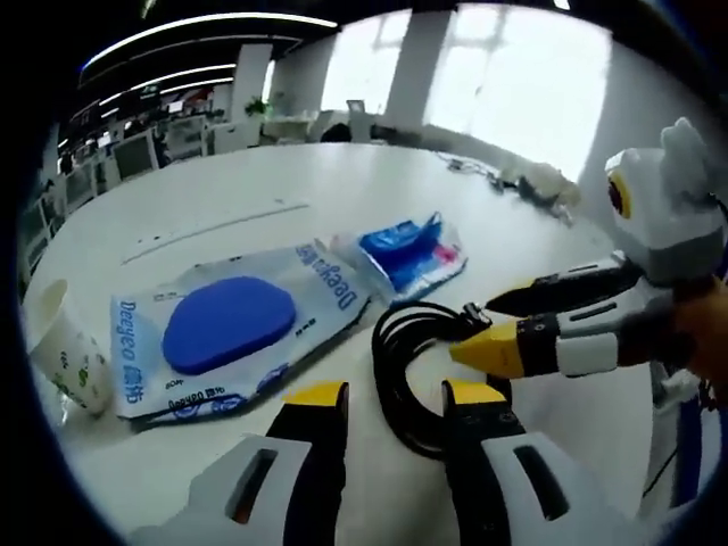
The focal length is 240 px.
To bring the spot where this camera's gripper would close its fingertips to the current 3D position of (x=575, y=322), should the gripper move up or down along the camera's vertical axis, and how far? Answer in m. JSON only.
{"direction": "up", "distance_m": 0.031}

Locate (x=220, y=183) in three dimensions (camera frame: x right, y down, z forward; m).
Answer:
(-0.336, -0.193, 0.365)

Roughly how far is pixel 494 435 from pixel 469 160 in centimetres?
151.8

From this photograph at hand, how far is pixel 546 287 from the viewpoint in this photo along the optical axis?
0.473 ft

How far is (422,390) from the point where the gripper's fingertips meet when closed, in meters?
0.040

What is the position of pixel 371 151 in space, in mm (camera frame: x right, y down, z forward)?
(-65, -473, 796)

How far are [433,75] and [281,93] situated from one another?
13.155 feet

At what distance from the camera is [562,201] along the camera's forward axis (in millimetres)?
1039

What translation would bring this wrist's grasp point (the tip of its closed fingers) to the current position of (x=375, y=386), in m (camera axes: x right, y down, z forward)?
(-0.006, 0.017, 0.020)

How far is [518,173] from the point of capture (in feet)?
3.387

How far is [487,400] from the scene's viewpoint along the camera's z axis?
8.9 centimetres

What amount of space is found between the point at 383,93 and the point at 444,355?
339.6cm

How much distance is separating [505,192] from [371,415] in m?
0.863

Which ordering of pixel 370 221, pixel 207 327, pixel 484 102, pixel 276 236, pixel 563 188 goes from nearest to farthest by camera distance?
pixel 207 327 < pixel 276 236 < pixel 370 221 < pixel 563 188 < pixel 484 102

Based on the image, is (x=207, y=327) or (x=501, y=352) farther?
(x=207, y=327)

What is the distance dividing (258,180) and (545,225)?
28.05 inches

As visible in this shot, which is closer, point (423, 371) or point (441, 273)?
point (423, 371)

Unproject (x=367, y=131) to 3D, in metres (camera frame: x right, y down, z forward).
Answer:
(-0.146, -1.035, 1.441)

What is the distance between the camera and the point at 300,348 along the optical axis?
14.5 centimetres

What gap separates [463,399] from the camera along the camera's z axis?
91 mm

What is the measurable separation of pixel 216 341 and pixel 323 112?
2.369 metres

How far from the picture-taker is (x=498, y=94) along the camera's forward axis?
158.9 centimetres

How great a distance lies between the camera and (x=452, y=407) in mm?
89

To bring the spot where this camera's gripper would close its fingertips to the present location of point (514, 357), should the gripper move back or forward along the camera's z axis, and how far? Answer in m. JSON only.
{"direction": "back", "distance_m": 0.024}

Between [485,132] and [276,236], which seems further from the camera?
[485,132]

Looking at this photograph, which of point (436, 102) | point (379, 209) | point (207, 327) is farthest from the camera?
point (436, 102)

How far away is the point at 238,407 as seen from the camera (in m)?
0.108
